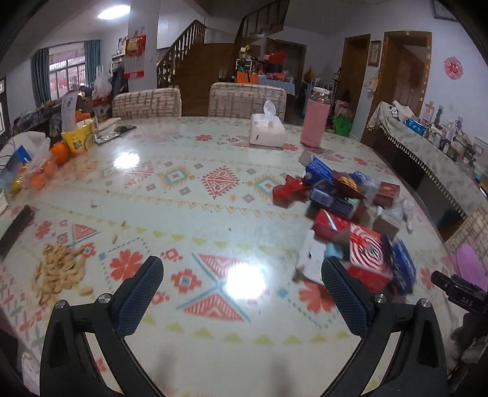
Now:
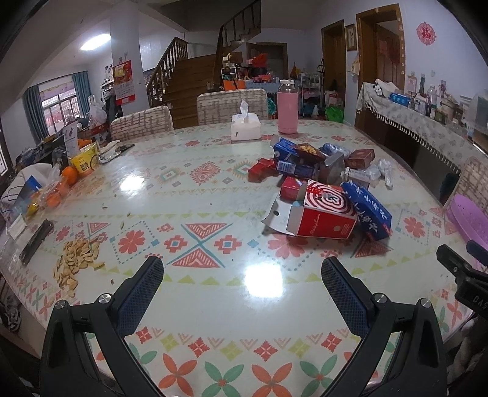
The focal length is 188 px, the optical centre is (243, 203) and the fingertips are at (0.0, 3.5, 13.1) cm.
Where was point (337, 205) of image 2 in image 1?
[378, 261]
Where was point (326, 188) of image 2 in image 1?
[368, 238]
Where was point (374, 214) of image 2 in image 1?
[407, 272]
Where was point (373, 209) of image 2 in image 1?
[409, 269]
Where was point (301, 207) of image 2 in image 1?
[348, 264]
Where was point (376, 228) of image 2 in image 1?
[404, 286]
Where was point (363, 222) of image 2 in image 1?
[394, 278]
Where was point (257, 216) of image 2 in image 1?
[287, 257]
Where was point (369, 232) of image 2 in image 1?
[394, 286]
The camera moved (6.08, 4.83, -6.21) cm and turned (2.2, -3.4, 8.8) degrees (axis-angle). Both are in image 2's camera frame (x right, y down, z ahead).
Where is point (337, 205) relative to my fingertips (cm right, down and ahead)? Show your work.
Match in image 1: (378, 261)
Lens distortion: too large to triangulate
Depth by eye ≈ 22.8 cm
Right of the camera ≈ 12.5 cm
Down from the camera ≈ 0.3 cm
Offset = (right, down, depth) − fingertips = (12.5, 0.3, 22.8) − (0.0, 3.5, 13.1) = (12.5, -3.2, 9.7) cm
Is that point where the fingertips would close? no
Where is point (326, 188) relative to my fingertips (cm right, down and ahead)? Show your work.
Match in image 1: (368, 238)
Lens distortion: too large to triangulate
Depth by eye ≈ 25.5 cm
Right of the camera ≈ 12.2 cm
Down from the camera ≈ -2.1 cm
Offset = (right, down, depth) − fingertips = (12.2, -2.1, 25.5) − (0.0, 3.5, 13.1) = (12.2, -5.6, 12.4) cm
Is that point where the fingertips would close? no
